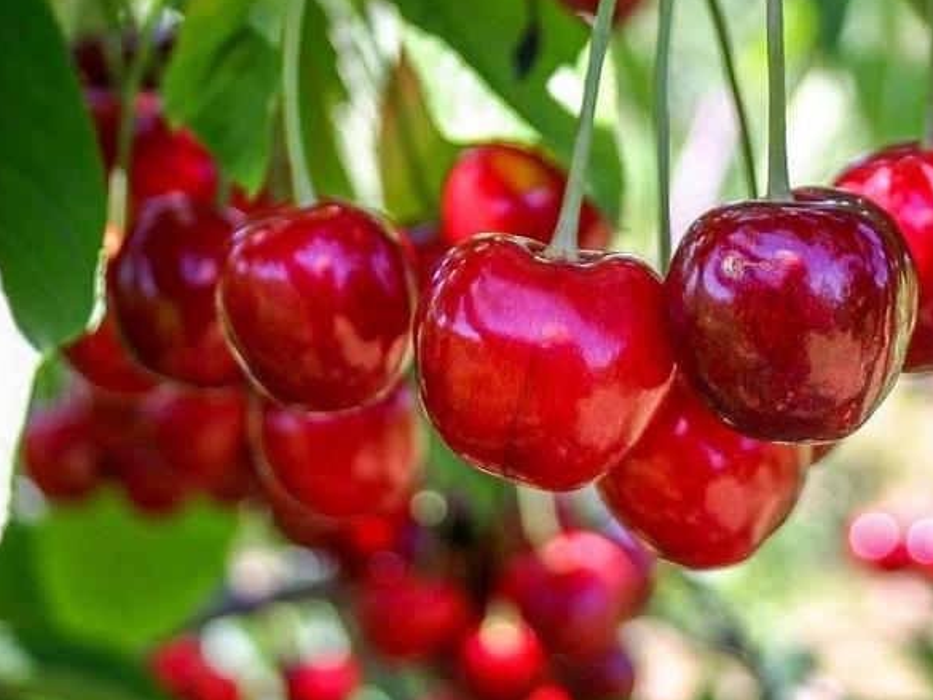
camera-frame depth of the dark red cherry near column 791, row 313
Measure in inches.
10.3 in.
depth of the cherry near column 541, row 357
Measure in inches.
10.6 in.
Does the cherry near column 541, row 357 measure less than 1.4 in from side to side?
Yes.
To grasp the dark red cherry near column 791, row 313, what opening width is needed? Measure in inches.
0.9 in.
